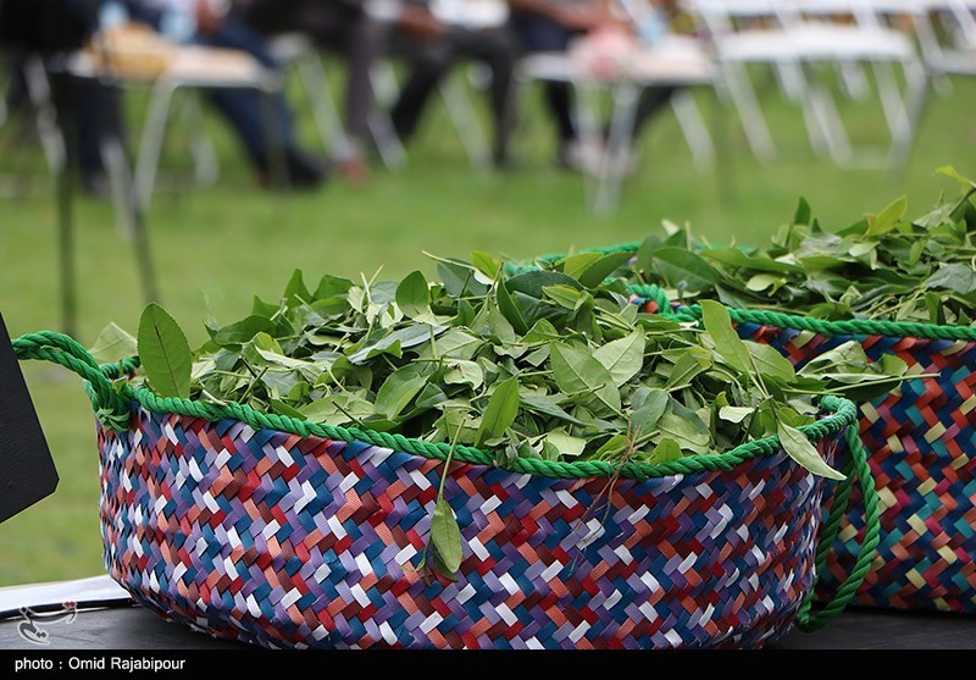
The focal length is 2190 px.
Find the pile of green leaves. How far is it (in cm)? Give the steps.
Position in the image: (500, 369)
Edge pixels: (92, 350), (885, 387)
Apparent size = sqrt((885 - 92)^2 + (387 - 350)^2) = 794 px
Real size ≈ 46.7 cm
Depth = focal length * real size / apparent size = 2190 * 46.7 / 794 = 128.8 cm
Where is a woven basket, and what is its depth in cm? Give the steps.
Position in the image: (521, 535)
Edge pixels: (100, 504), (863, 565)
Apparent size = sqrt((863 - 100)^2 + (565 - 504)^2) = 765 px
Real size ≈ 42.7 cm
Depth = focal length * real size / apparent size = 2190 * 42.7 / 765 = 122.2 cm
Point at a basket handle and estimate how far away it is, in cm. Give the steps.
Position in the image: (831, 535)
Edge pixels: (824, 625), (855, 423)
Apparent size = sqrt((855 - 824)^2 + (625 - 423)^2) = 204 px
Real size ≈ 12.4 cm
Depth = focal length * real size / apparent size = 2190 * 12.4 / 204 = 133.1 cm
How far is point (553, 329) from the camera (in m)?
1.30
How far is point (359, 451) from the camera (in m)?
1.21
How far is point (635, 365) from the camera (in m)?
1.27
